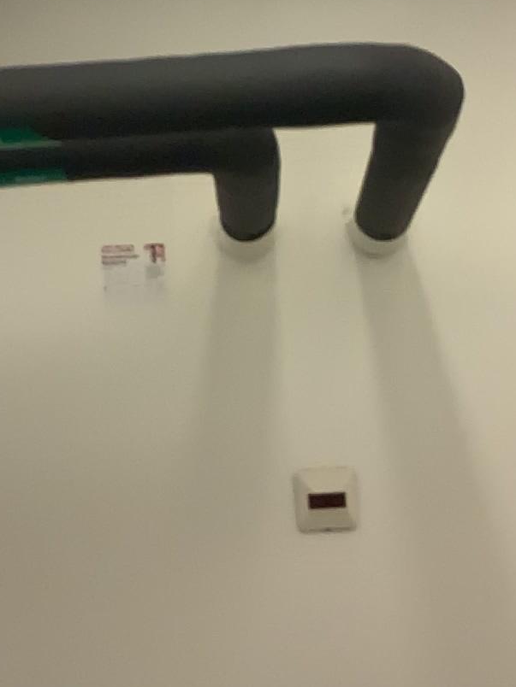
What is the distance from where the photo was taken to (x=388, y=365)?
2059 millimetres

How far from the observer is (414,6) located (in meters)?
2.14

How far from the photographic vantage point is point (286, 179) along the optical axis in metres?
2.04

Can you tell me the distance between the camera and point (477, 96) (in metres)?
2.12

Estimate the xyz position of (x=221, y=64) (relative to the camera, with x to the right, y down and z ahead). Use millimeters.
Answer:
(-36, -274, 1332)

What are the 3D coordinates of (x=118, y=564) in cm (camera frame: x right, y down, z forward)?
(-20, 31, 202)

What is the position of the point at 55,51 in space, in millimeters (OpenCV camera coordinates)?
(-320, -458, 2124)

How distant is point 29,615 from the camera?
2.00 metres

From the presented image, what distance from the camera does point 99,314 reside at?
2058mm

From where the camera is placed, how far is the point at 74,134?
1.44 meters

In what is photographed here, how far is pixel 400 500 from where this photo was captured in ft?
6.70

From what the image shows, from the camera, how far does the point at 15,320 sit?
205 cm
